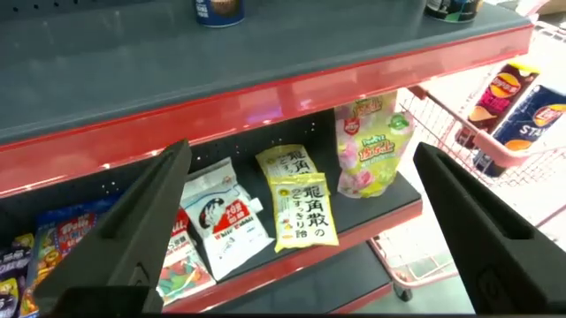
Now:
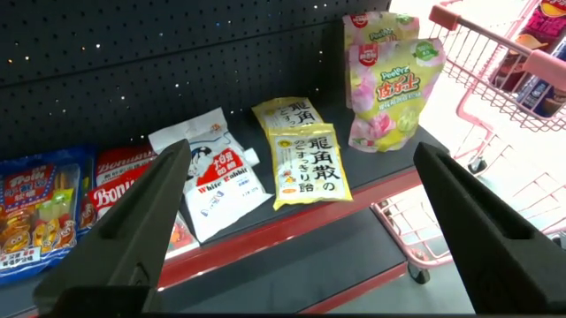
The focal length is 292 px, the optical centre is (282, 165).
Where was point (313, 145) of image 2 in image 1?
[307, 194]
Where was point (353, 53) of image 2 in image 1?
[339, 125]
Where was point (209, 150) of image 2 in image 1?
[222, 201]
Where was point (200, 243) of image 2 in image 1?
[216, 281]
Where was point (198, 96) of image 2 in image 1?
[211, 150]
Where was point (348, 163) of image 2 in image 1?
[337, 209]
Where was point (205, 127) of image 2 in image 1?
[218, 179]
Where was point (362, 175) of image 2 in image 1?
[347, 220]
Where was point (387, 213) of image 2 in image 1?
[376, 238]
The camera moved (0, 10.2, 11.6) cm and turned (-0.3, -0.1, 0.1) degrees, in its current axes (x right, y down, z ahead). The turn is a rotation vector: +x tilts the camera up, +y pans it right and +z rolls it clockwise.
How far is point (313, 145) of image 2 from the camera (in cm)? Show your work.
Match in image 1: (307, 194)
Lens distortion: small
Without the rotation = (307, 194) rotated by (0.3, 0.1, -0.1) degrees = (308, 192)
Parallax in y = 192 - 145 = 47 px
Pixels from centre = 192 - 165 = 27 px
Depth = (focal length * move down - pixels from centre * move ahead) / parallax = (292 * 10.2 - 27 * 11.6) / 47 = (2978.4 - 313.2) / 47 = 2665.2 / 47 = 56.7 cm
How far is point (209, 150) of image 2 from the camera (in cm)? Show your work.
Match in image 1: (222, 201)
Lens distortion: small
Without the rotation = (222, 201) rotated by (0.3, 0.1, -0.1) degrees = (223, 200)
Parallax in y = 200 - 150 = 50 px
Pixels from centre = 200 - 165 = 35 px
Depth = (focal length * move down - pixels from centre * move ahead) / parallax = (292 * 10.2 - 35 * 11.6) / 50 = (2978.4 - 406) / 50 = 2572.4 / 50 = 51.4 cm
